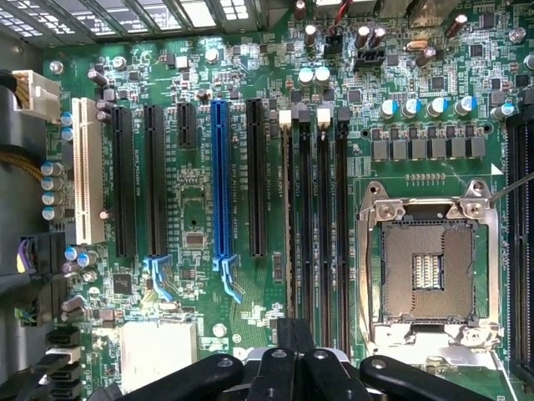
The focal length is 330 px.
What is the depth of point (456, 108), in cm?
18.1
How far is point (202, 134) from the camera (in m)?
0.20
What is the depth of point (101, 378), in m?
0.21
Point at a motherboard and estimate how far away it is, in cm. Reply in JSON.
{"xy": [193, 210], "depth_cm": 20.1}
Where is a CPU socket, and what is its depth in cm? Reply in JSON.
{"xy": [427, 269], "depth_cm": 18.6}
